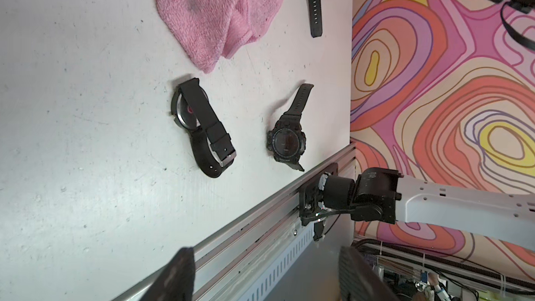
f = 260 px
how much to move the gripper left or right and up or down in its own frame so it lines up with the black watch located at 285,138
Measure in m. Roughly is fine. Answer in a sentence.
It's 0.03 m to the right and 0.09 m down in the gripper's frame.
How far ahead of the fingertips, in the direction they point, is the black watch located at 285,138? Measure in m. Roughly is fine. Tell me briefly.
The black watch located at 285,138: 0.23 m.
